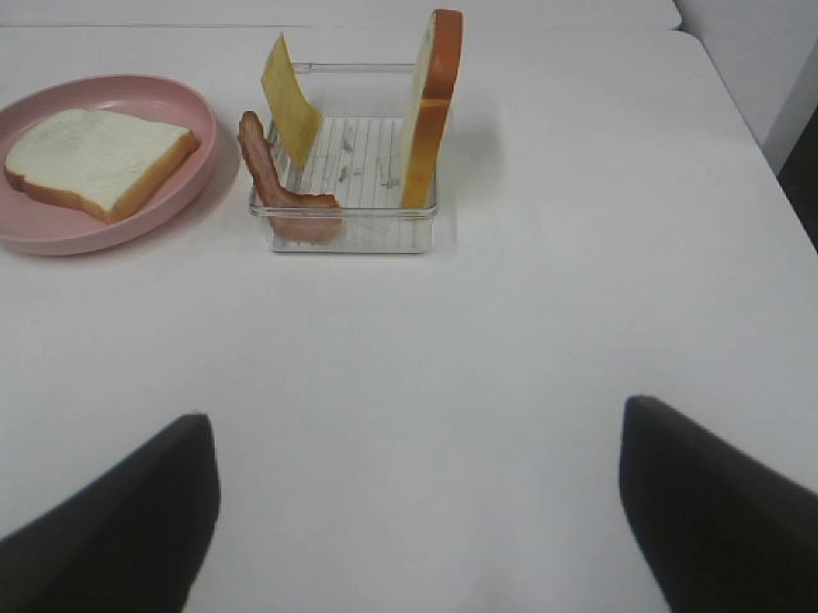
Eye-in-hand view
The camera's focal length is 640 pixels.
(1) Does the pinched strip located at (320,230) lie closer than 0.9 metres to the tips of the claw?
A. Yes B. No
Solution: A
